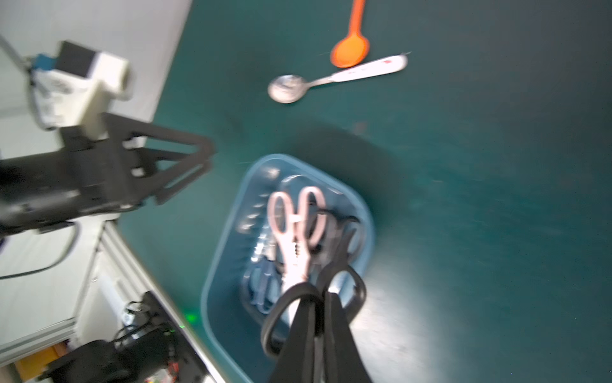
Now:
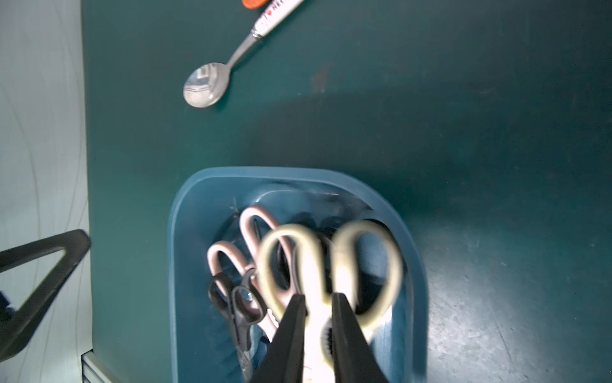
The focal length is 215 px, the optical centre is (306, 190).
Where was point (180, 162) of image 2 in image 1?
[246, 126]
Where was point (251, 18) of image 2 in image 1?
[333, 63]
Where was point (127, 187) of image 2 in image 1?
[196, 122]
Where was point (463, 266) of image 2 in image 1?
[390, 259]
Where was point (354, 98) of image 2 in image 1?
[373, 148]
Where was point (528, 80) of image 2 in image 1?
[456, 186]
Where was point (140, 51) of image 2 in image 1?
[243, 31]
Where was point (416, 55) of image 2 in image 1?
[414, 144]
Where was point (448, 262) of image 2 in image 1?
[384, 255]
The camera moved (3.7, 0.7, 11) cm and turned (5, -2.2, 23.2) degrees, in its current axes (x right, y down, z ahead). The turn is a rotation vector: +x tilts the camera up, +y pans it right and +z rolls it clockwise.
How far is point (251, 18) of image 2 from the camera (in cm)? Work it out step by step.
Match in image 1: (333, 63)
Lens distortion: small, but non-square pixels can throw off triangulation
Depth by eye ≈ 19.5 cm
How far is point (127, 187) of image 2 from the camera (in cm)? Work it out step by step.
Match in image 1: (196, 122)
Lens distortion: small
With the camera's turn undone = (196, 122) rotated by (-5, 2.2, -23.2) degrees = (194, 188)
Parallax in x = 194 - 127 = 67 px
Pixels from centre = 194 - 306 = -112 px
Depth = (focal length × move right - pixels from centre × move ahead) / parallax = (215 × 3.7 - (-112) × 11) / 67 = (795.5 - (-1232)) / 67 = 2027.5 / 67 = 30.3 cm
